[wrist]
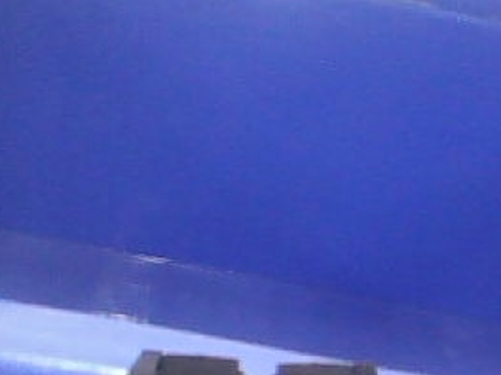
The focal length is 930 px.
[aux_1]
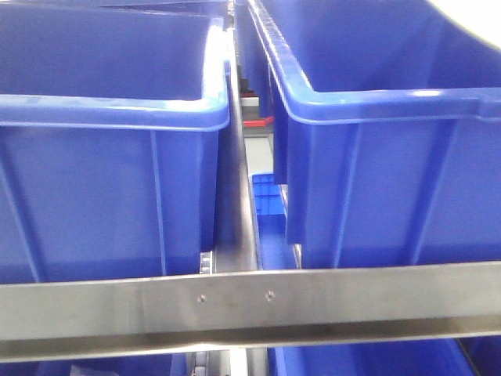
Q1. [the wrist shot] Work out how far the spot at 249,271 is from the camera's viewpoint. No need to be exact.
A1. about 52 centimetres

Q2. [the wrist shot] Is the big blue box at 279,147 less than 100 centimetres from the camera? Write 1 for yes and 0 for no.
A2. 1

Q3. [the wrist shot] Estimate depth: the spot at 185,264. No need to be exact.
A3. about 51 centimetres

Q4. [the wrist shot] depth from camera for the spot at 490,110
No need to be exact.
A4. about 49 centimetres

